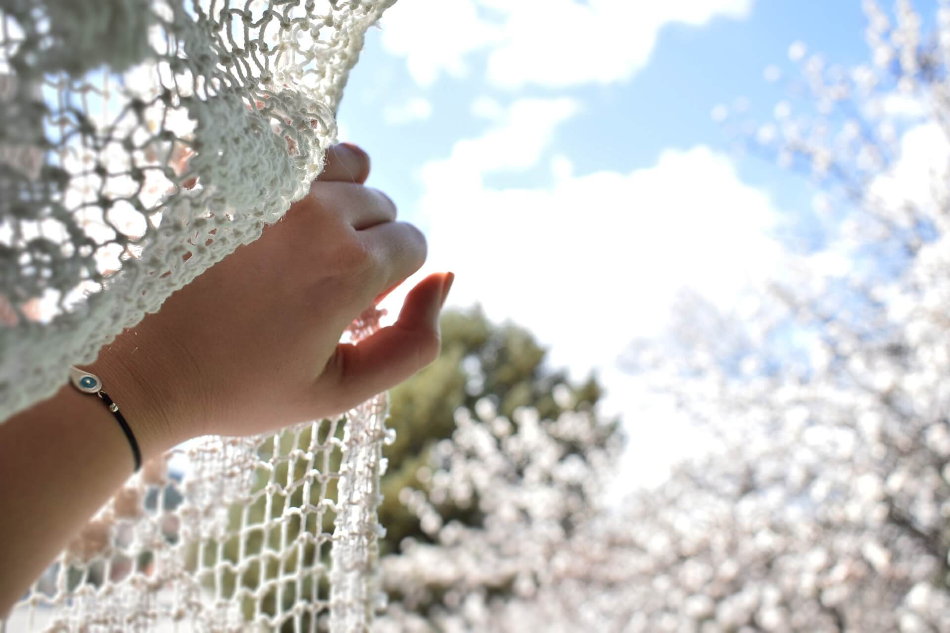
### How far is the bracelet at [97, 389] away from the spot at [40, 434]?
30 mm

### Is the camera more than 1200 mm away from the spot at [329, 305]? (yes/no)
No

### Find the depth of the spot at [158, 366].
481 mm

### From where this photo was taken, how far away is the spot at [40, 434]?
447 mm

